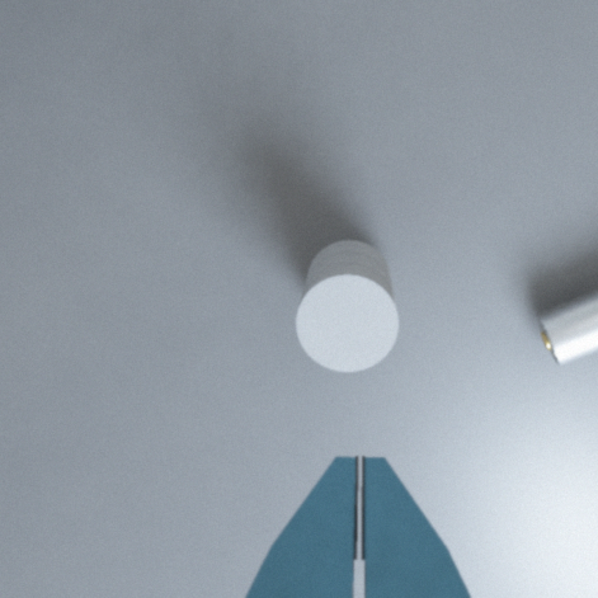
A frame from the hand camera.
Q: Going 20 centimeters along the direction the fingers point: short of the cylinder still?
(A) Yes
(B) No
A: B
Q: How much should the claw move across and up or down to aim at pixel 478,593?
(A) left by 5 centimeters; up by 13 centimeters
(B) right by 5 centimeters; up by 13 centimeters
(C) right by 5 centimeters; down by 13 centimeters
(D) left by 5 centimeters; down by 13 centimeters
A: C
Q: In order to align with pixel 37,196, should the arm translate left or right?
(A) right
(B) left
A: B
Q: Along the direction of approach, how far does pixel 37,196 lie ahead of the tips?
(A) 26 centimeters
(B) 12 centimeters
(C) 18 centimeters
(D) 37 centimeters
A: B
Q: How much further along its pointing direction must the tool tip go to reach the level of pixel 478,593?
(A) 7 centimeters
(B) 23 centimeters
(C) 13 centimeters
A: C
